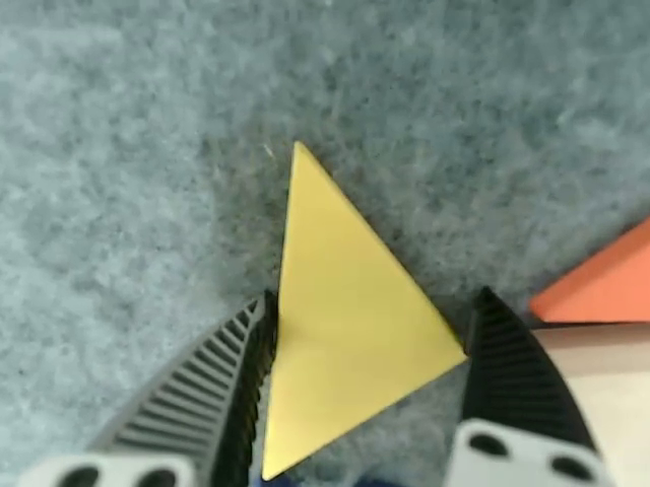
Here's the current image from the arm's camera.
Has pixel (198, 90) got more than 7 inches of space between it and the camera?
No.

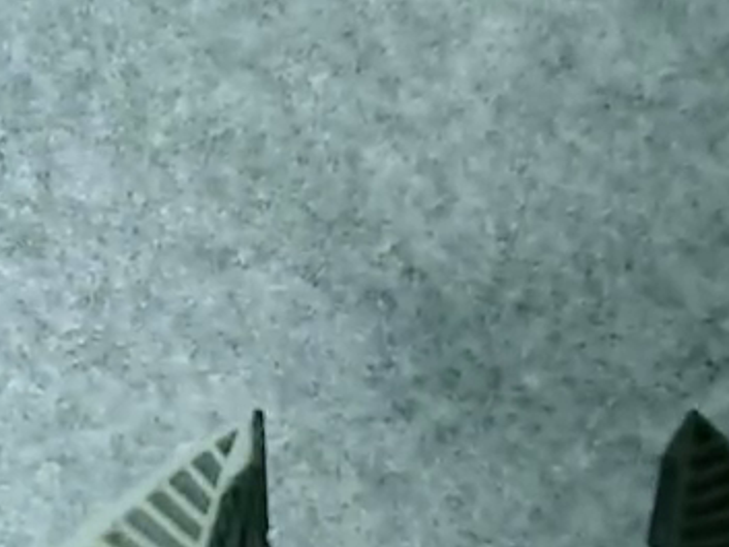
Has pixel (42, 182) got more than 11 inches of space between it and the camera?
No.

